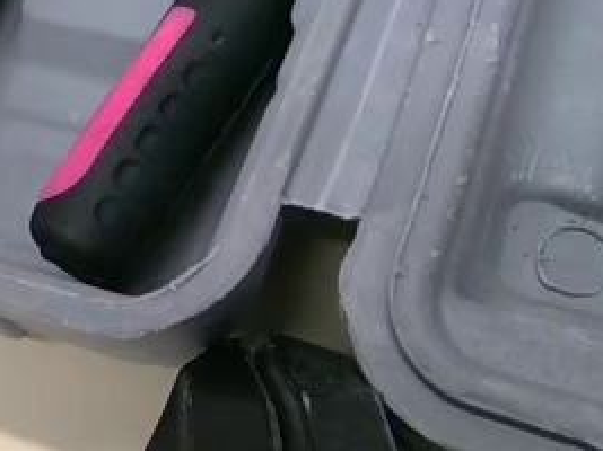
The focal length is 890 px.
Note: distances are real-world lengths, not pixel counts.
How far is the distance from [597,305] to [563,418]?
0.085 feet

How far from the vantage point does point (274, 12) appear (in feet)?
0.329

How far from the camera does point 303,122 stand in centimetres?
9.2

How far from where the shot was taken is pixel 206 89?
0.095 meters

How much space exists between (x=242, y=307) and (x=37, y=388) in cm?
3.2

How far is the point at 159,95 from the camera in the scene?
3.68 inches

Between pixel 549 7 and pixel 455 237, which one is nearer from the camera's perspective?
pixel 455 237

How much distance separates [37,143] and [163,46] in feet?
0.078

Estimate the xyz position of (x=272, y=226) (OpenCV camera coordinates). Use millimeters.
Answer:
(-3, 0, 86)

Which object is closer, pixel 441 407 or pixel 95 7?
pixel 441 407

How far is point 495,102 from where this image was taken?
88 millimetres

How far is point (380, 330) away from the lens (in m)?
0.077

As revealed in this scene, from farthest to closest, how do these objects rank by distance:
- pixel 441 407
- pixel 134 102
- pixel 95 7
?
pixel 95 7 → pixel 134 102 → pixel 441 407

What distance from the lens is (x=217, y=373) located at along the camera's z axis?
8.6 cm

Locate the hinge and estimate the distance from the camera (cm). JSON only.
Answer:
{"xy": [362, 118], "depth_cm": 9.0}

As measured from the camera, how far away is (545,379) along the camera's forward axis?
2.93 inches

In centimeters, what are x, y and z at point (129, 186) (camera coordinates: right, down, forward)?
(-1.7, -0.4, 8.9)
